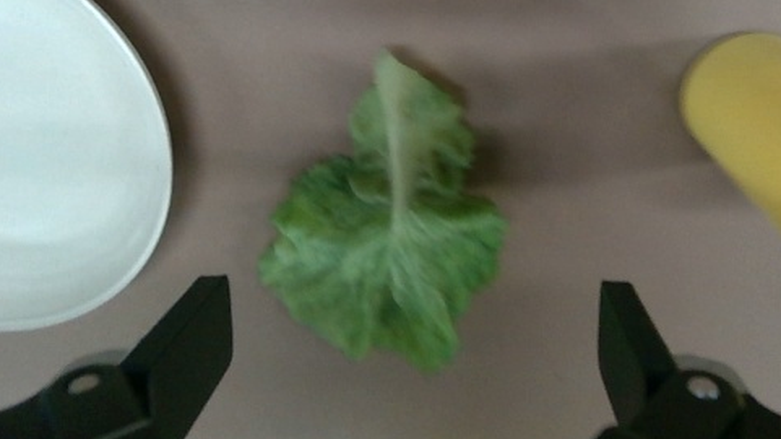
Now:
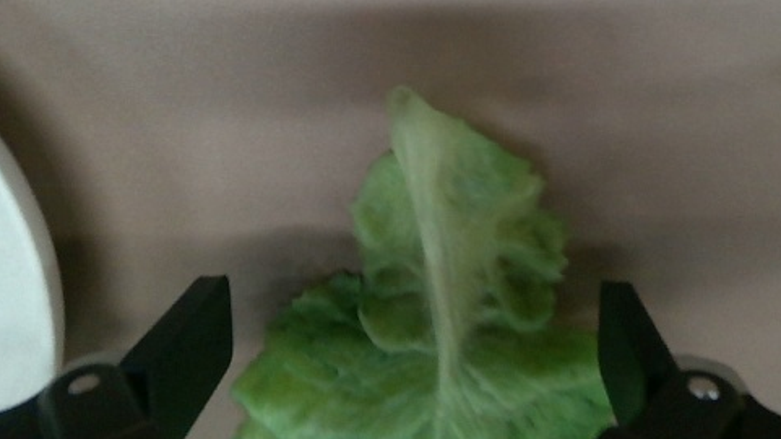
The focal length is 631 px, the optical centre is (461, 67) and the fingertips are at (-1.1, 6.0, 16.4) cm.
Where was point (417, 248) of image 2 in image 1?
[385, 141]
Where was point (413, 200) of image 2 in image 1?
[384, 114]
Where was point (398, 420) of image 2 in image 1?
[367, 241]
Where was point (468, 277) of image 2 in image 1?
[414, 160]
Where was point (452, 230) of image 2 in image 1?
[406, 132]
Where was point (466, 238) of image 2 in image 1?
[414, 137]
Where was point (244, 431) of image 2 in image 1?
[275, 241]
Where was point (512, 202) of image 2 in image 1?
[442, 119]
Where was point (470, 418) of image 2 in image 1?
[409, 244]
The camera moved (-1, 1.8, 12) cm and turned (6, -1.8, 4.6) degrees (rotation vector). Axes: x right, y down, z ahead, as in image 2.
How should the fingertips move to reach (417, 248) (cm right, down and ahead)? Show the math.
Same point in image 1: (385, 141)
Lens distortion: small, but the parallax is too slight for a reliable depth
Estimated depth ≈ 17.6 cm
Right of the camera = (x - centre x) × depth / focal length = (417 - 461) × 17.6 / 631 = -1.2 cm
Down from the camera = (y - centre y) × depth / focal length = (248 - 67) × 17.6 / 631 = 5.0 cm
Offset = (right, down, depth) - fingertips = (-1.2, 5.0, 17.6) - (-1.1, 6.0, 16.4) = (-0.1, -1.0, 1.2) cm
Would the fingertips close on that exact spot? maybe
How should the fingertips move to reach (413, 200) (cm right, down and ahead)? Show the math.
Same point in image 1: (384, 114)
Lens distortion: small, but the parallax is too slight for a reliable depth
Estimated depth ≈ 16.3 cm
Right of the camera = (x - centre x) × depth / focal length = (413 - 461) × 16.3 / 631 = -1.2 cm
Down from the camera = (y - centre y) × depth / focal length = (200 - 67) × 16.3 / 631 = 3.4 cm
Offset = (right, down, depth) - fingertips = (-1.2, 3.4, 16.3) - (-1.1, 6.0, 16.4) = (-0.1, -2.6, -0.1) cm
Would the fingertips close on that exact spot? no
